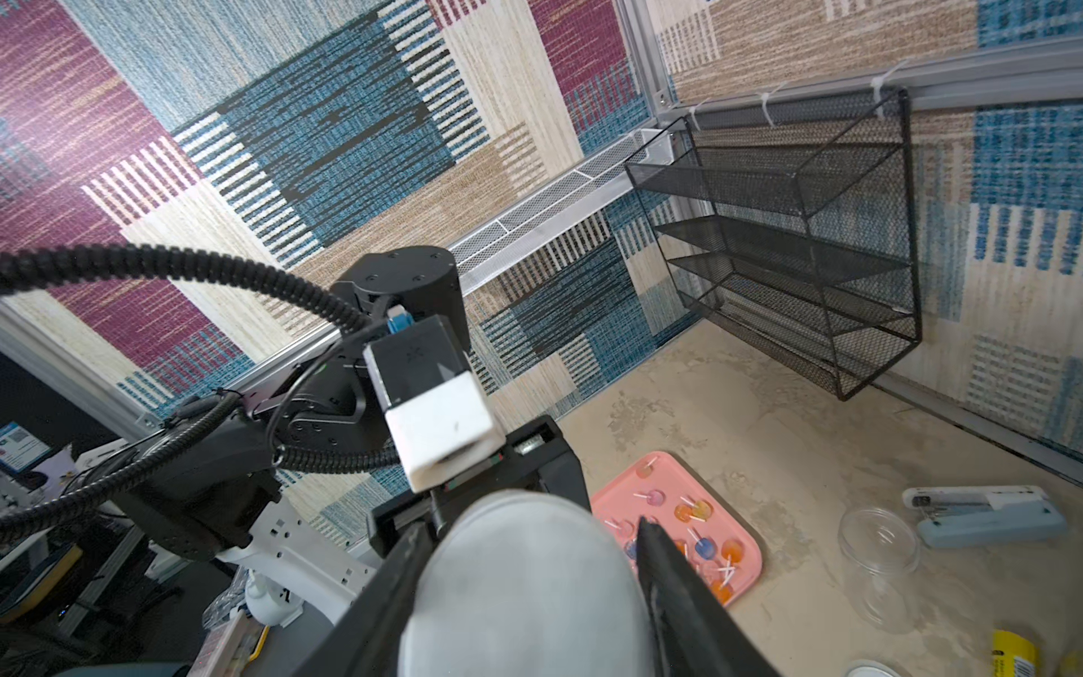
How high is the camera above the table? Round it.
53cm
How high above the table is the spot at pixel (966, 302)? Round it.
13cm
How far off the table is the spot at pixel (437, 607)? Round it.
46cm
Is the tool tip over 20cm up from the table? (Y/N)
Y
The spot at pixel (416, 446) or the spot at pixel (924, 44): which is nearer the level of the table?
The spot at pixel (924, 44)
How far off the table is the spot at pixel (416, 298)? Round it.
48cm
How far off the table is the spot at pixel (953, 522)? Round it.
3cm
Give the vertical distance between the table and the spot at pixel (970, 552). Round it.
0cm
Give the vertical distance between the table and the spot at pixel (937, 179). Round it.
27cm
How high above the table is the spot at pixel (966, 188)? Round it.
26cm
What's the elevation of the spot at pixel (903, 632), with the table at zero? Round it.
0cm
